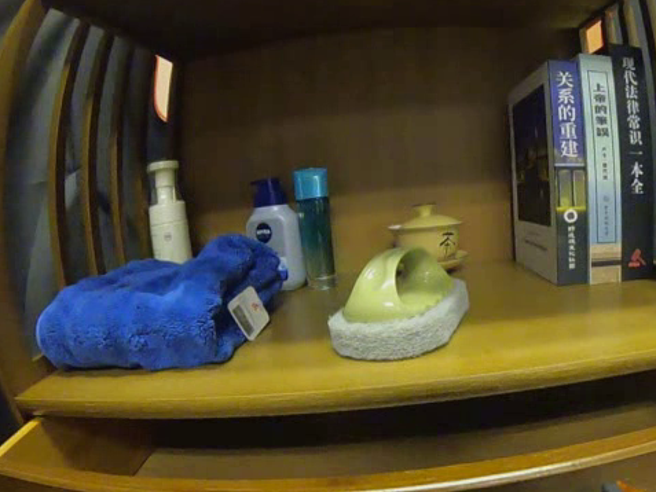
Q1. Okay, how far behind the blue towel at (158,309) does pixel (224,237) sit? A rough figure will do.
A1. 115 millimetres

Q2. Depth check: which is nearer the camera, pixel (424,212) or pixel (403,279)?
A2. pixel (403,279)

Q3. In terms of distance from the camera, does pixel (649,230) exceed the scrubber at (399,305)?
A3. yes

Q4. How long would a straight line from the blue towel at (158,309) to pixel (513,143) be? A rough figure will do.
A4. 433 millimetres

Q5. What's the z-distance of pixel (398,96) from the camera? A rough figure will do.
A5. 548 millimetres

